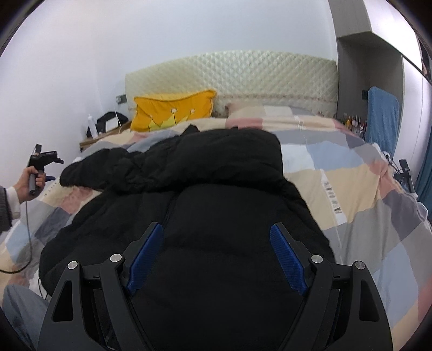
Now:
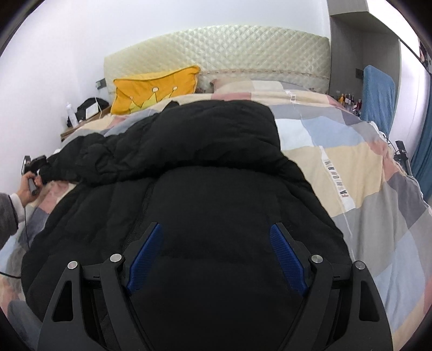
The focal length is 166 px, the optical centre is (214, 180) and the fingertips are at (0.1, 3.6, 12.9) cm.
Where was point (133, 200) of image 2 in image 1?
[159, 208]
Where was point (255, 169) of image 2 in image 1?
[259, 188]
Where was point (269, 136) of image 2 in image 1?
[273, 161]
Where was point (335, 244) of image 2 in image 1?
[324, 252]
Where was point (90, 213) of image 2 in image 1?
[119, 215]
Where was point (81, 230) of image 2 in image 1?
[110, 228]
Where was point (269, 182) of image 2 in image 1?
[270, 199]
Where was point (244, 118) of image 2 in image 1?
[253, 145]
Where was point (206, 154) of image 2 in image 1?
[221, 174]
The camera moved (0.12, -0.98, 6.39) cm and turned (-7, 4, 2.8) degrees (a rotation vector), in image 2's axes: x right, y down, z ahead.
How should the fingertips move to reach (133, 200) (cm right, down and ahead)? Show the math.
In image 1: (159, 208)
Lens distortion: too large to triangulate
Depth by eye ≈ 23.3 cm
Right of the camera ≈ -12.5 cm
Down from the camera ≈ 3.1 cm
From the fingertips = (right, down, depth) - fingertips = (-12.5, 3.1, 23.3) - (0.1, 3.6, 12.9) = (-12.6, -0.5, 10.4) cm
Is that point where the fingertips would close? no
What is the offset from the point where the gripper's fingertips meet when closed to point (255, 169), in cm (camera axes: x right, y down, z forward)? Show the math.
In image 1: (259, 188)
Lens distortion: small
With the camera's turn undone = (259, 188) rotated by (7, -4, -2.8) degrees = (247, 166)
Shift in x = 247 - 255 = -8 px, too small to triangulate
Depth by eye ≈ 26.2 cm
Right of the camera = (x - centre x) · depth / focal length = (255 - 214) · 26.2 / 166 = 6.5 cm
Down from the camera = (y - centre y) · depth / focal length = (169 - 180) · 26.2 / 166 = -1.7 cm
From the fingertips = (right, down, depth) - fingertips = (6.5, -1.7, 26.2) - (0.1, 3.6, 12.9) = (6.4, -5.3, 13.3) cm
Is that point where the fingertips would close? no
